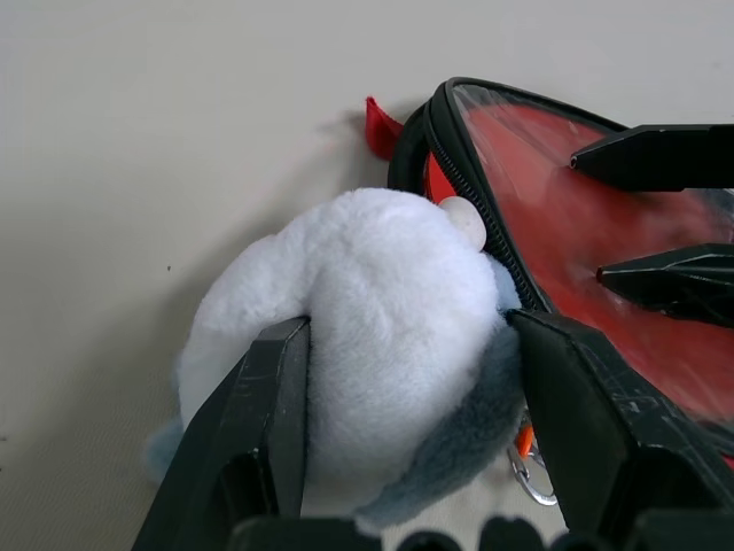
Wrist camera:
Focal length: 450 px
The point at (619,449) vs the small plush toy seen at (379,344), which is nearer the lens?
point at (619,449)

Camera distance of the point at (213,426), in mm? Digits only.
64

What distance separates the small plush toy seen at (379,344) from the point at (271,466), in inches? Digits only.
1.3

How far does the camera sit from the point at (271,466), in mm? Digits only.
62

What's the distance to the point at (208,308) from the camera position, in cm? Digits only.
10.4

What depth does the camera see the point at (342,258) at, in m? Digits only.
0.097

